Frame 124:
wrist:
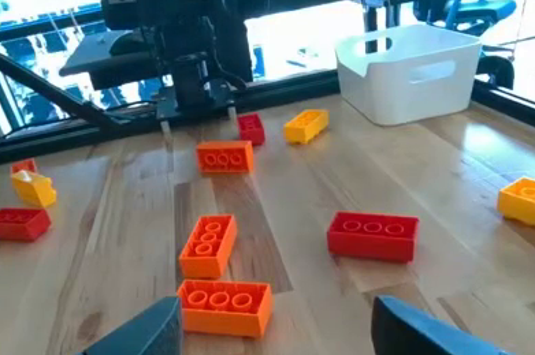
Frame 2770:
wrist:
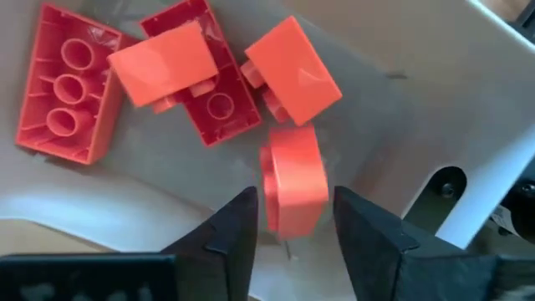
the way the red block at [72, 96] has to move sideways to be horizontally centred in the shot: right.
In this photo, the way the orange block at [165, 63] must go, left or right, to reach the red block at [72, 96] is left.
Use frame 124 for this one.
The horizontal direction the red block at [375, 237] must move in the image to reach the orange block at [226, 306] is left.
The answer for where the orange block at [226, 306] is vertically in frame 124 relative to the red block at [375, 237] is down.
